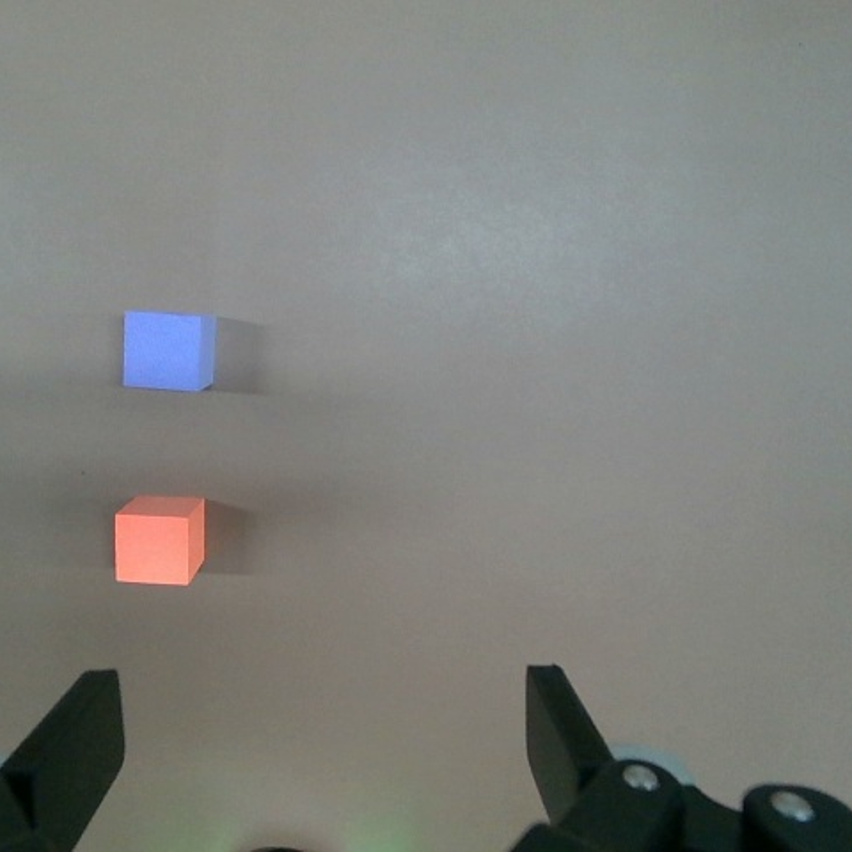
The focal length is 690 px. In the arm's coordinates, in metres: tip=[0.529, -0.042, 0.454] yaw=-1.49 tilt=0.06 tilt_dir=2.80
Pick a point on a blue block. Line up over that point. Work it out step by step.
Blue block: at (171, 347)
Where the gripper would land: (365, 408)
Offset right in the picture ~ -0.153 m
Offset up in the picture ~ 0.061 m
Picture right, in the arm's axes = (cos(yaw), sin(yaw)) = (cos(-1.49), sin(-1.49)) = (0.081, -0.997)
Picture up, in the arm's axes = (-sin(yaw), cos(yaw)) = (0.997, 0.081)
Move = offset right * picture right + offset up * picture up = -0.153 * (0.081, -0.997) + 0.061 * (0.997, 0.081) = (0.048, 0.157) m
New position = tip + move = (0.529, -0.042) + (0.048, 0.157) = (0.577, 0.115) m
Distance to move = sqrt(0.048**2 + 0.157**2) = 0.164 m
Lined up before moving (within 0.02 m)? 0.164 >= 0.02, so no
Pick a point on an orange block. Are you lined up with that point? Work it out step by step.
Orange block: at (158, 531)
Where the gripper would land: (365, 408)
Offset right in the picture ~ -0.173 m
Offset up in the picture ~ -0.094 m
Picture right, in the arm's axes = (cos(yaw), sin(yaw)) = (cos(-1.49), sin(-1.49)) = (0.081, -0.997)
Picture up, in the arm's axes = (-sin(yaw), cos(yaw)) = (0.997, 0.081)
Move = offset right * picture right + offset up * picture up = -0.173 * (0.081, -0.997) + (-0.094) * (0.997, 0.081) = (-0.108, 0.165) m
New position = tip + move = (0.529, -0.042) + (-0.108, 0.165) = (0.421, 0.123) m
Distance to move = sqrt((-0.108)**2 + 0.165**2) = 0.197 m
Lined up (within 0.02 m)? 0.197 >= 0.02, so no
